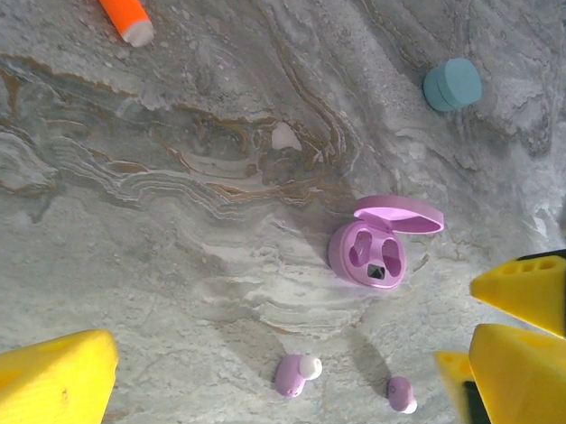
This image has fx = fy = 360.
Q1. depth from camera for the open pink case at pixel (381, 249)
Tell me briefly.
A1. Close to 22.7 centimetres.

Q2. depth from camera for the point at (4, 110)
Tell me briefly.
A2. Close to 14.1 centimetres.

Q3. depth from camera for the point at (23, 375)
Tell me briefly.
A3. Close to 6.8 centimetres.

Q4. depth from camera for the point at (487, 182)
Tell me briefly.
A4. Close to 35.2 centimetres.

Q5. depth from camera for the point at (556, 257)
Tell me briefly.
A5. Close to 23.0 centimetres.

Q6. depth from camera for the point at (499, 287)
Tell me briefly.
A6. Close to 24.6 centimetres.

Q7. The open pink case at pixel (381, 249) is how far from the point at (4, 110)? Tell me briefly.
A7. Roughly 20.5 centimetres.

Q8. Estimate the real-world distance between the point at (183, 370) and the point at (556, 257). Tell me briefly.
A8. Close to 24.0 centimetres.

